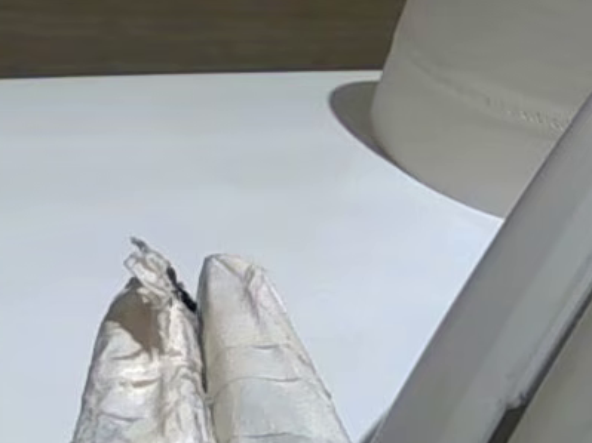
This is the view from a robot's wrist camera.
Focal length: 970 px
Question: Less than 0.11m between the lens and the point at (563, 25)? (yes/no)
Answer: No

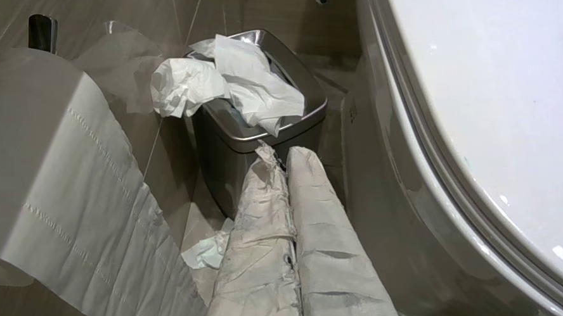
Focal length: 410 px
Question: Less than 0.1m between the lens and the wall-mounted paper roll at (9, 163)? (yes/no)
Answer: No

